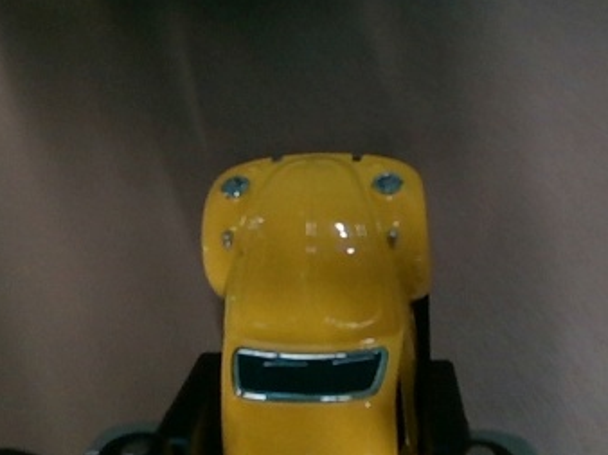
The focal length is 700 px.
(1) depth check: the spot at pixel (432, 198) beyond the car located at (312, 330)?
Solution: yes
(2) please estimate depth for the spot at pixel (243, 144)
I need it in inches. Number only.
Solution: 7.4
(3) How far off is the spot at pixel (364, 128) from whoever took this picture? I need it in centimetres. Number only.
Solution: 18.2
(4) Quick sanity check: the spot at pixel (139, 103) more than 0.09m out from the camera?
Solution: yes
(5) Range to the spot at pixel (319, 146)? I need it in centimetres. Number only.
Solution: 18.6
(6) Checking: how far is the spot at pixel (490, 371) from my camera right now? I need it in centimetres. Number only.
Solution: 19.6
